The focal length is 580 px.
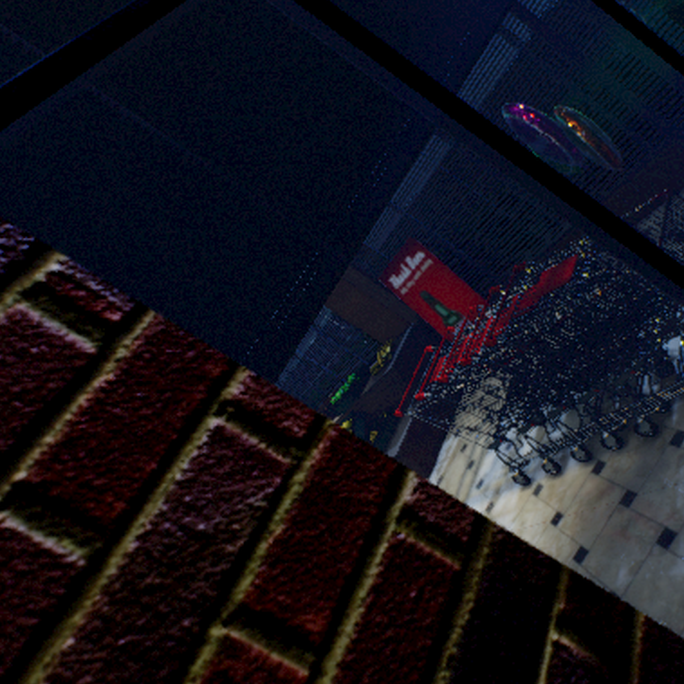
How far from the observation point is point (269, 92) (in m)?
1.68

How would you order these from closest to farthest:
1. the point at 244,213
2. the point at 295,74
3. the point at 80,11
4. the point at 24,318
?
the point at 24,318, the point at 244,213, the point at 80,11, the point at 295,74

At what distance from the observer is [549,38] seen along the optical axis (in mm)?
3823

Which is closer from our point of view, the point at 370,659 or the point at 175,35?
the point at 370,659

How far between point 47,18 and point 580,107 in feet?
15.8

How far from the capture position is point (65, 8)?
5.08 ft

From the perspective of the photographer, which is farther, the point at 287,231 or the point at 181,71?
the point at 181,71

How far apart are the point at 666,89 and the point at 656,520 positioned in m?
3.28

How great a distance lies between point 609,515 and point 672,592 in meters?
0.74

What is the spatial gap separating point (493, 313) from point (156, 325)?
11.7 feet

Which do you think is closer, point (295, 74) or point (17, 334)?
point (17, 334)

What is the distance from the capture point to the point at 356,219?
5.22 feet

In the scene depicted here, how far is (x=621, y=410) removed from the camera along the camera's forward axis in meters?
3.33

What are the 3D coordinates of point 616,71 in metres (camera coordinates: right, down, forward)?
(2.10, -2.06, 4.41)

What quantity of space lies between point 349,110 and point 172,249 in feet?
2.51

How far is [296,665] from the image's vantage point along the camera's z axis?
0.52 meters

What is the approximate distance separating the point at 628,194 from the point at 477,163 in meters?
1.44

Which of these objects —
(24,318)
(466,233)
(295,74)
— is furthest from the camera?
(466,233)

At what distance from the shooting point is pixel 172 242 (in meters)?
1.35

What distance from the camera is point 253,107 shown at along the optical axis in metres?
1.63

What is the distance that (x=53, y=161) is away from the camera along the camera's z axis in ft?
4.36

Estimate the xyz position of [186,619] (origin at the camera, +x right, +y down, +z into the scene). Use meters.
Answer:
(-0.14, 0.25, 0.51)

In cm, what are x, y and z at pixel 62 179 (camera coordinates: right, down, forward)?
(-61, -35, 132)
